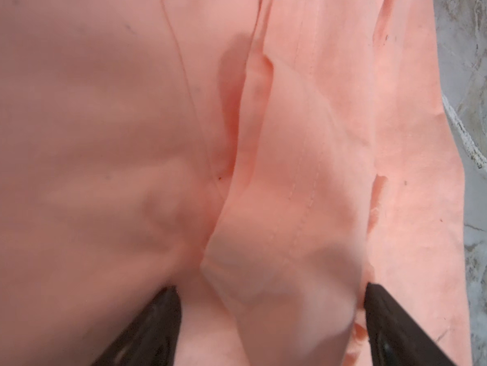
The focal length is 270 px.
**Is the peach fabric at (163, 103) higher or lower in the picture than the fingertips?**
higher

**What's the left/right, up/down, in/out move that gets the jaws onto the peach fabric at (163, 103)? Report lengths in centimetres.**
left 3.7; up 5.7; forward 3.2

